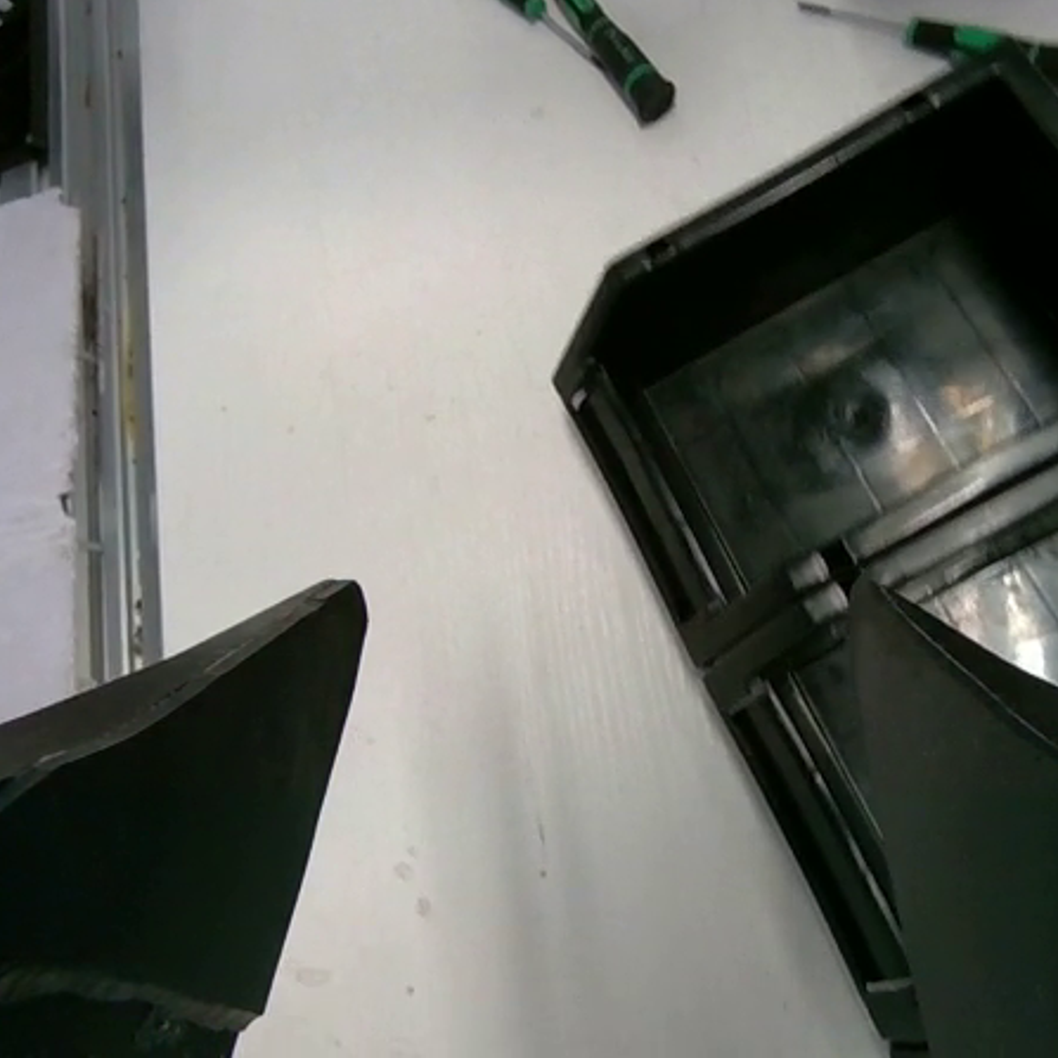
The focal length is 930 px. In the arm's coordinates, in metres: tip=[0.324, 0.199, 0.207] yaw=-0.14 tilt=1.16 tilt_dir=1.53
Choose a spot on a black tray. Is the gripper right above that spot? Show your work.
Black tray: pixel (943, 301)
Spot straight below the gripper: (724, 677)
Offset right in the picture ~ 0.079 m
Offset up in the picture ~ 0.139 m
Picture right, in the arm's axes = (cos(yaw), sin(yaw)) = (cos(-0.14), sin(-0.14)) = (0.990, -0.140)
Picture up, in the arm's axes = (-sin(yaw), cos(yaw)) = (0.140, 0.990)
Move = offset right * picture right + offset up * picture up = 0.079 * (0.990, -0.140) + 0.139 * (0.140, 0.990) = (0.098, 0.127) m
Target = tip + move = (0.324, 0.199) + (0.098, 0.127) = (0.422, 0.326) m
Length of the move = sqrt(0.098**2 + 0.127**2) = 0.160 m
Lined up (within 0.02 m)? 0.160 >= 0.02, so no
